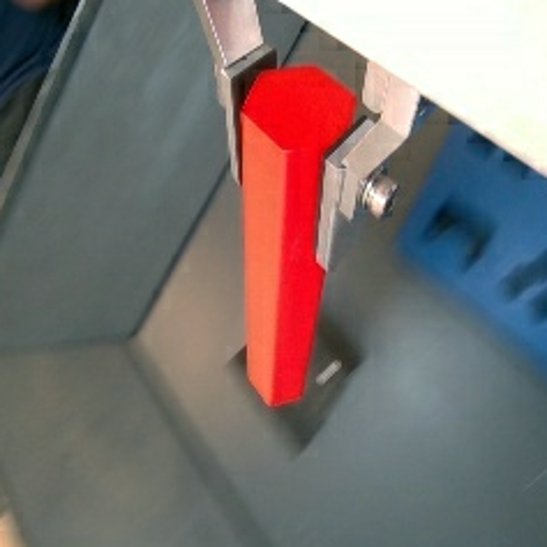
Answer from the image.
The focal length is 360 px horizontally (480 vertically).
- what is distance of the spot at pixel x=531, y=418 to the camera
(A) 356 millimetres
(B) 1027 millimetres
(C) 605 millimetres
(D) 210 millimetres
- A
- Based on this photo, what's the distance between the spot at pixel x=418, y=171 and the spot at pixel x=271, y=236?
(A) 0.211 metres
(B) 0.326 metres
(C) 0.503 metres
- B
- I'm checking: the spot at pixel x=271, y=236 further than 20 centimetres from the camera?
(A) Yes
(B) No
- B
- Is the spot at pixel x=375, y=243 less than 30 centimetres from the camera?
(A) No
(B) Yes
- A
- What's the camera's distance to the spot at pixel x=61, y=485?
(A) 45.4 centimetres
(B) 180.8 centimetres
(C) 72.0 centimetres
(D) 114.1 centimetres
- A
